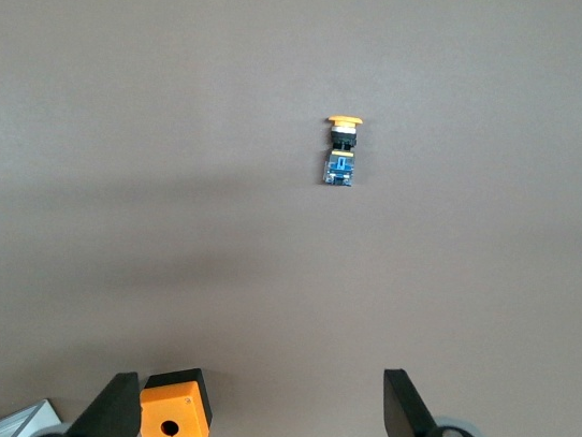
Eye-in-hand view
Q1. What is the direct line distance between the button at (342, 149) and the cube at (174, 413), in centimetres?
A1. About 37.0 centimetres apart.

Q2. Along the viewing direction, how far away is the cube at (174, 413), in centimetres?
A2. It's 49.0 centimetres away.

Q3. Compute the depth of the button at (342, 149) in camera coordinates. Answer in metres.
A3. Roughly 0.474 metres from the viewpoint.

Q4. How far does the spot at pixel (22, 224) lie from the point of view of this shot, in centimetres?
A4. Somewhere near 50.6 centimetres.

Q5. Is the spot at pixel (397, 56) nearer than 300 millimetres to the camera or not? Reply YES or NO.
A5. NO

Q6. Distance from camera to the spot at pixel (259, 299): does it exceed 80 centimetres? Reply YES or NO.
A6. NO

